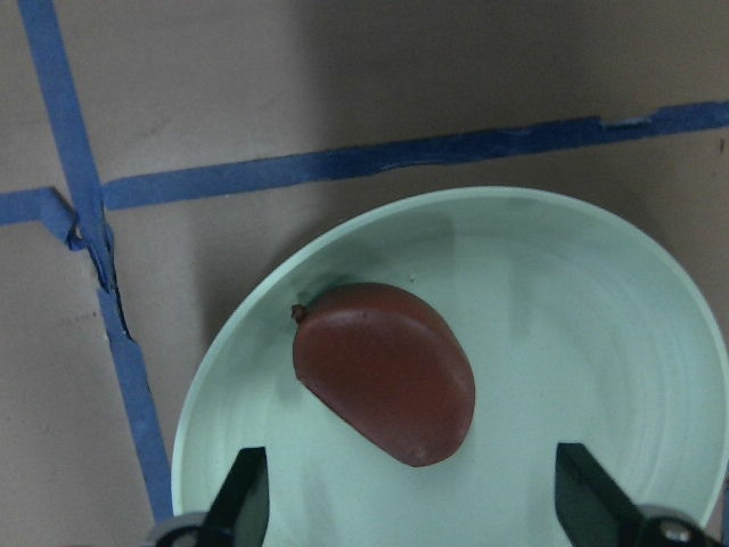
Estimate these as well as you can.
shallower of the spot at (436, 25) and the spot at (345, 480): the spot at (436, 25)
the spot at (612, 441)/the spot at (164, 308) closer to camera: the spot at (164, 308)
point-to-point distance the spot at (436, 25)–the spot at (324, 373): 0.116m
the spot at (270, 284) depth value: 0.162m
